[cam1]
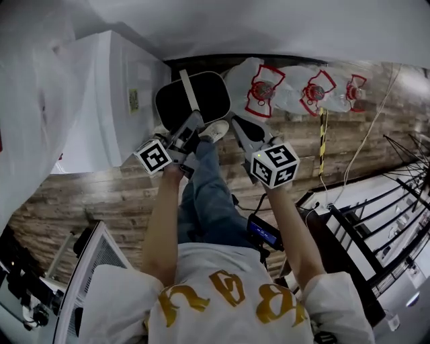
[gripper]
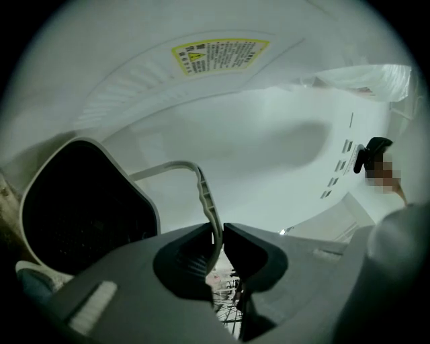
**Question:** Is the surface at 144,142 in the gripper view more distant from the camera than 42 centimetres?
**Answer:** nope

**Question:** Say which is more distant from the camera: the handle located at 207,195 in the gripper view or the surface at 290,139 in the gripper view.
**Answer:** the surface at 290,139 in the gripper view

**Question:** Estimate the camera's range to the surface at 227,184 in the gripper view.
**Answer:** 36.9 centimetres

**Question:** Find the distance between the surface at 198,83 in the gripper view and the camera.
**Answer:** 19.5 centimetres

